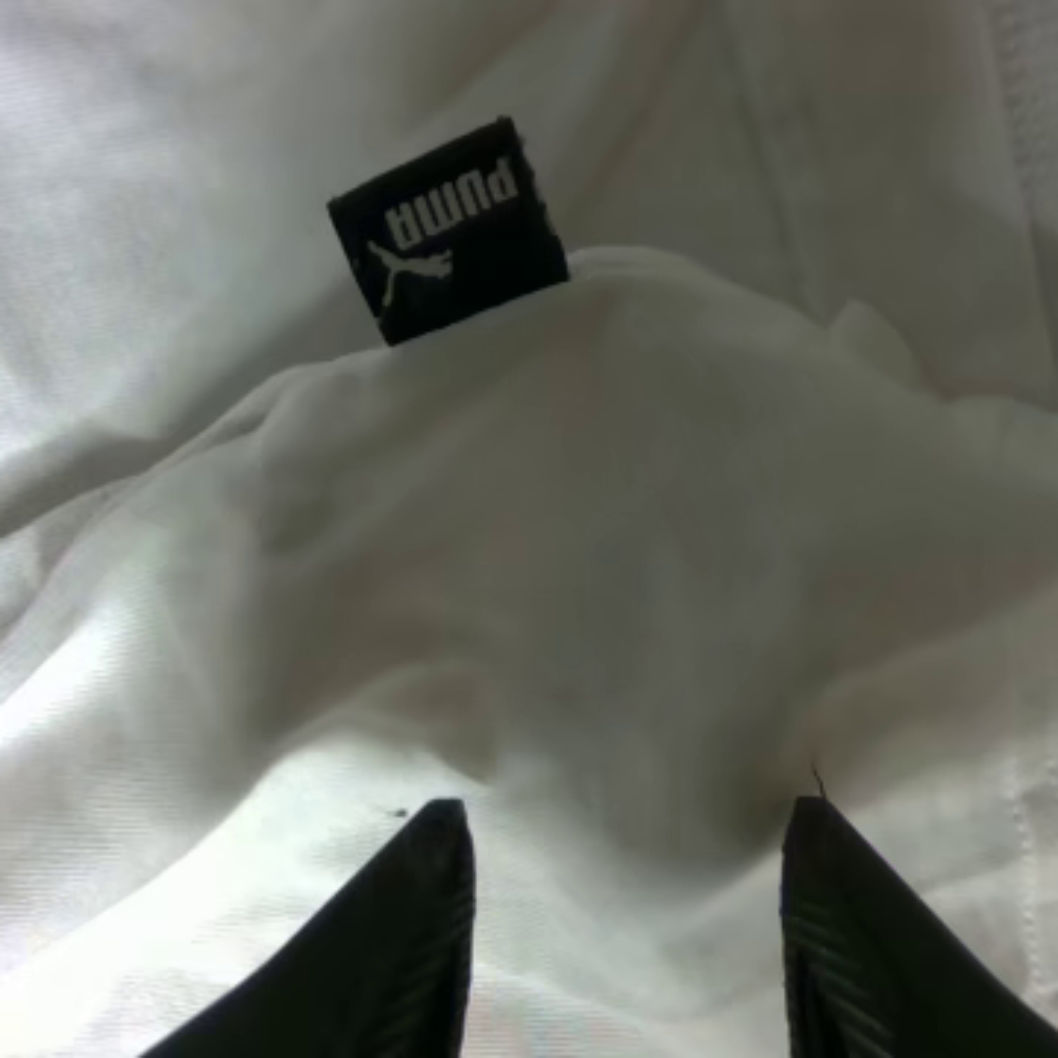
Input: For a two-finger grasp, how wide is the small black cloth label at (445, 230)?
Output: 0.8 inches.
